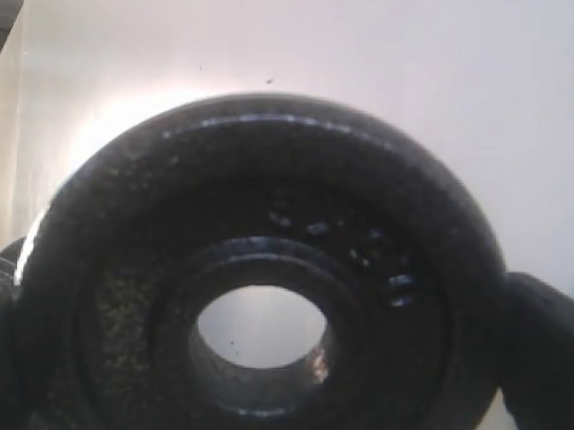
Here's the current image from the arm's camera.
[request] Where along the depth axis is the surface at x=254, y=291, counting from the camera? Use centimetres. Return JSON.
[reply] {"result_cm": 22.0}
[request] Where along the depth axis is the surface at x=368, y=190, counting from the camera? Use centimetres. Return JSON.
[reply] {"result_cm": 9.2}
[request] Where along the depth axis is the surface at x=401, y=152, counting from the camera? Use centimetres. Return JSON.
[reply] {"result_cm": 9.1}
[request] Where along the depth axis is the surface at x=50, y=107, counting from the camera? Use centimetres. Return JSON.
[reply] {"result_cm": 67.7}
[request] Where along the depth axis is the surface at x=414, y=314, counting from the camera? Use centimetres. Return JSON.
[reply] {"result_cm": 9.8}
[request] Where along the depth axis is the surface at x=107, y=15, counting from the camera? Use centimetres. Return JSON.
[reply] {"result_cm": 47.9}
